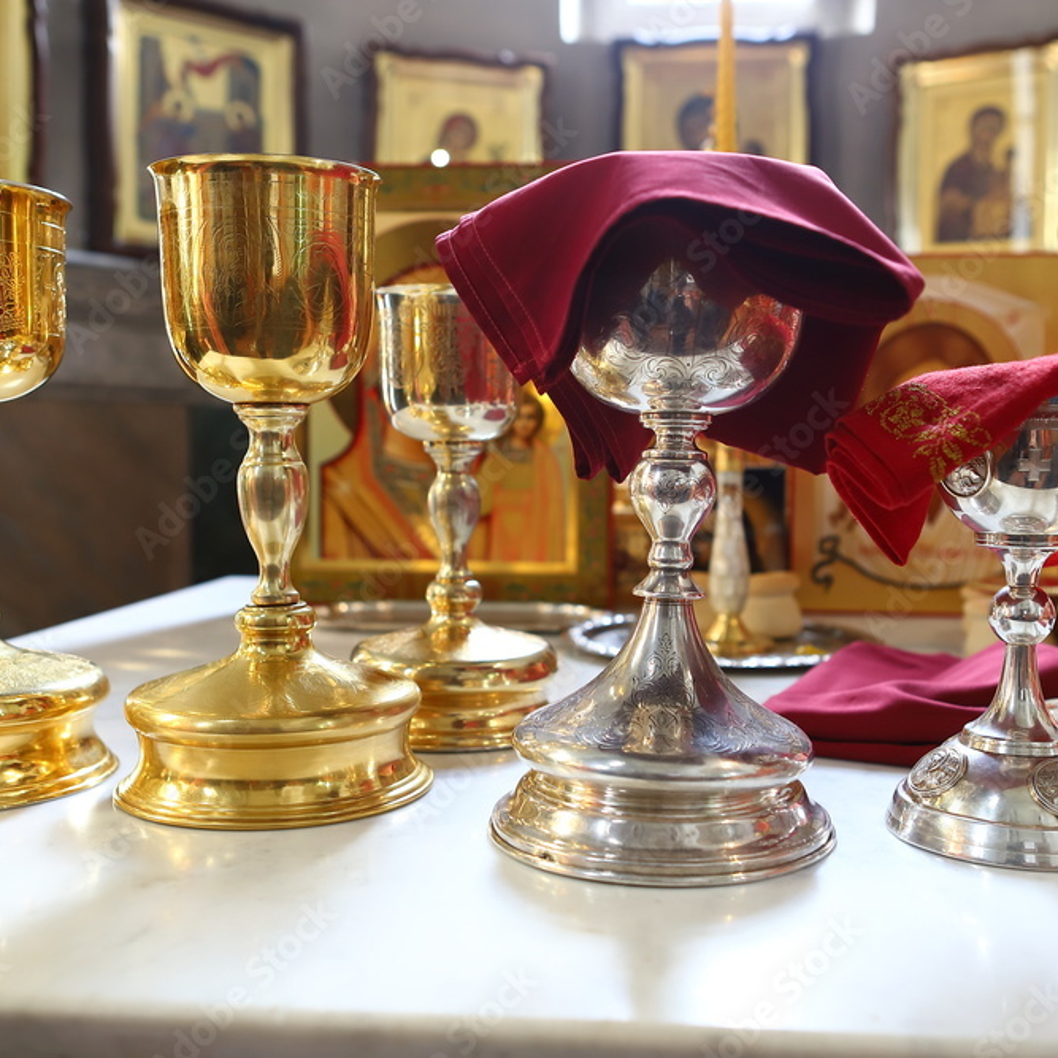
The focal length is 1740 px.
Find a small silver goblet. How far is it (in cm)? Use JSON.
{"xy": [663, 689], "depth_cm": 73.6}
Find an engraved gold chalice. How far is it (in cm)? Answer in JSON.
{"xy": [272, 368], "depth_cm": 77.8}
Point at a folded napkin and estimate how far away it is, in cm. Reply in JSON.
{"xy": [998, 402], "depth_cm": 70.0}
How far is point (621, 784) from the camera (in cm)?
71.3
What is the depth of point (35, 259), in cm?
83.0
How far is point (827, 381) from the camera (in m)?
0.788
